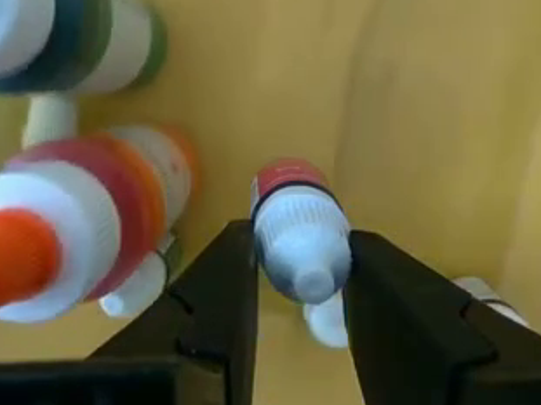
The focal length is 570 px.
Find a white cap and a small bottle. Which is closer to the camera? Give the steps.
White cap: pixel (326, 320), depth ≈ 15.0 cm
Small bottle: pixel (303, 226), depth ≈ 9.7 cm
Comparison: 9.7 < 15.0
Closer to the camera: small bottle
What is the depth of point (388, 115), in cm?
18.7
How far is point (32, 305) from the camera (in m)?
0.094
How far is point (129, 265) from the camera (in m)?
0.117
